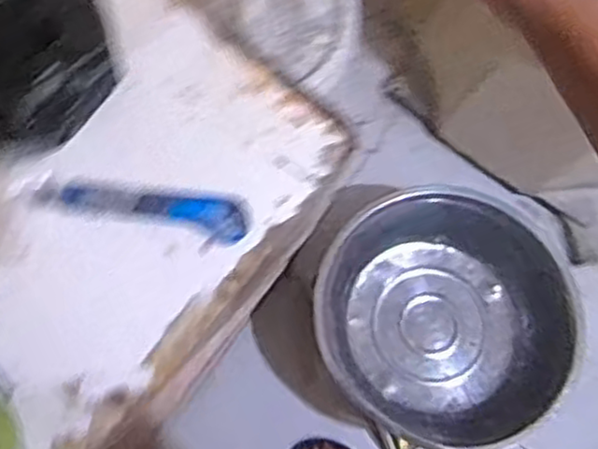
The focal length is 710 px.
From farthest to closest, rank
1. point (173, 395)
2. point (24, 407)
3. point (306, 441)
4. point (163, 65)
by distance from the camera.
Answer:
point (306, 441) > point (173, 395) > point (163, 65) > point (24, 407)

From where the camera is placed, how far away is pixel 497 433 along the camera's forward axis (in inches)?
45.53

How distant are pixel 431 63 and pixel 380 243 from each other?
369 millimetres

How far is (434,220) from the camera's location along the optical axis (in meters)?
1.21

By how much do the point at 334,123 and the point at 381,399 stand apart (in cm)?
67.2

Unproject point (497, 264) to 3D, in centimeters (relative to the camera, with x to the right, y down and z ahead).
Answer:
(32.6, 6.1, 120.0)

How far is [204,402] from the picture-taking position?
1233 mm

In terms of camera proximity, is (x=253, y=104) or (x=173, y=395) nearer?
(x=253, y=104)

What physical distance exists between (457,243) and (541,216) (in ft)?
0.73

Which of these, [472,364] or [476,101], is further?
[476,101]

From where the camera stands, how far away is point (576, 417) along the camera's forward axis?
1.31 m

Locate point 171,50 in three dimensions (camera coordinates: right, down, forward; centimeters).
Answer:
(-10.7, -14.6, 57.3)

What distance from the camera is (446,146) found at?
1346 millimetres

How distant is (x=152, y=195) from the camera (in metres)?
0.56

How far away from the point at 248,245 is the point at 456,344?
0.71 metres

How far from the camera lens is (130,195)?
21.92 inches

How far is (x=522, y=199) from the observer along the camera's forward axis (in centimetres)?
133.2

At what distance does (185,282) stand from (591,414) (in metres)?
0.99

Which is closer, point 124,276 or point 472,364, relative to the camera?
point 124,276

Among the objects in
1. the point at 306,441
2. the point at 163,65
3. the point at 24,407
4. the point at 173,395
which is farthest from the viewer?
the point at 306,441

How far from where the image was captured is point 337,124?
0.58 metres

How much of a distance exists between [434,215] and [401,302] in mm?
155

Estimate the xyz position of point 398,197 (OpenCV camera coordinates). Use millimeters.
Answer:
(147, -43, 1063)
